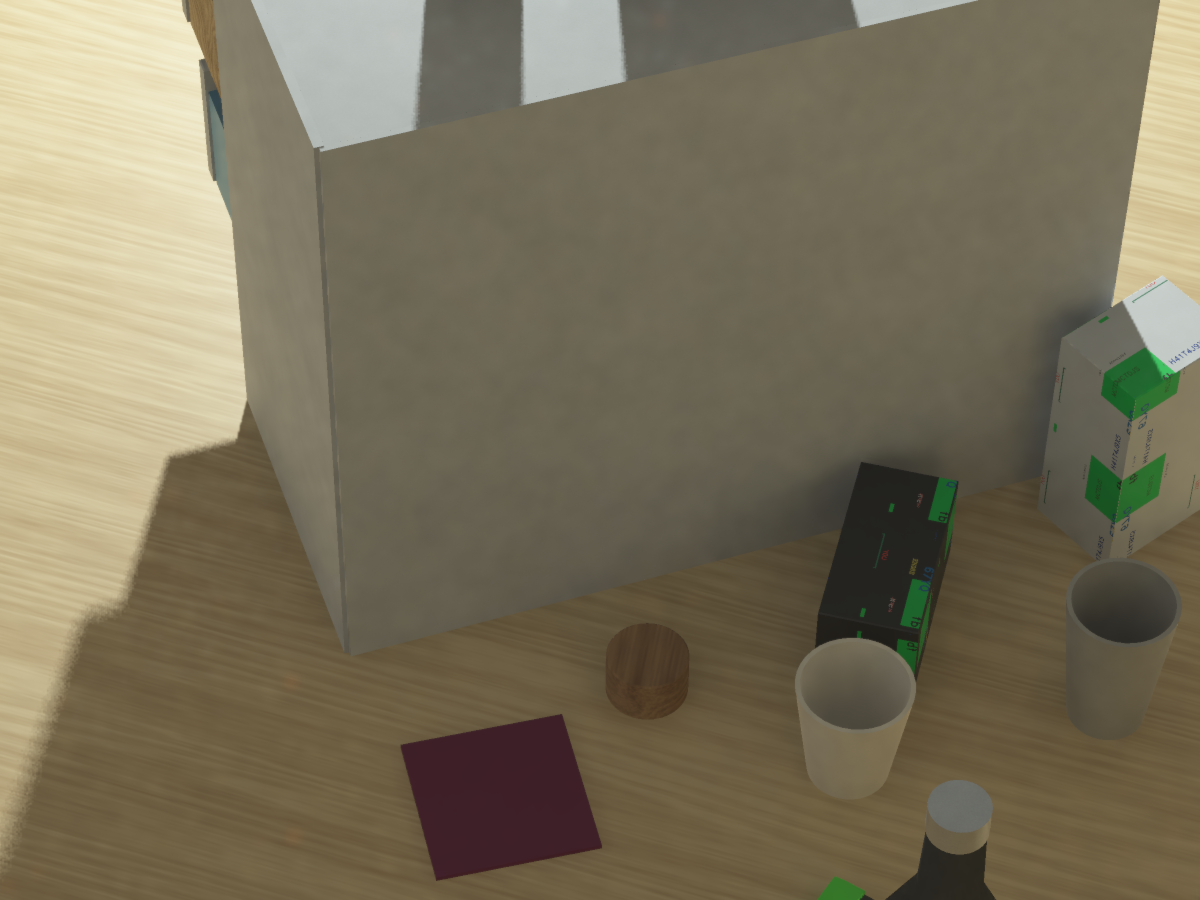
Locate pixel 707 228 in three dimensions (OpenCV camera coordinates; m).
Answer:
(0.062, -0.128, 2.275)

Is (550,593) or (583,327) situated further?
(550,593)

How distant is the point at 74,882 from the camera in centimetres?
233.9

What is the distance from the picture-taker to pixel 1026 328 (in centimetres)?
244.1

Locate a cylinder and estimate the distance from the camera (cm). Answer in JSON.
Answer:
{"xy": [647, 671], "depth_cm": 240.7}

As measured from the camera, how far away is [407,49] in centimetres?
217.9

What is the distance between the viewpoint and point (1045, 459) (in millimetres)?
2502

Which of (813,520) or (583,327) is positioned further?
(813,520)

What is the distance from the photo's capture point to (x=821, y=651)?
2361 mm

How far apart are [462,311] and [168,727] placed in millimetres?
350

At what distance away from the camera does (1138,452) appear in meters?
2.431

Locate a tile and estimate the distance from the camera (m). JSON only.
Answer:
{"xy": [500, 797], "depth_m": 2.380}

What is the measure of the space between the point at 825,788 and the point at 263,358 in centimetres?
44.7

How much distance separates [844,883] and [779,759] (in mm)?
111

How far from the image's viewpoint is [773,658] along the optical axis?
8.060 feet

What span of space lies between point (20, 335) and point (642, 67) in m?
0.631

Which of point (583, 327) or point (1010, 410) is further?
point (1010, 410)

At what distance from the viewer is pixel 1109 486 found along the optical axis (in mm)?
2456

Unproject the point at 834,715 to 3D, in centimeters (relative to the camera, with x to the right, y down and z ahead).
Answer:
(14.3, 16.2, 240.2)
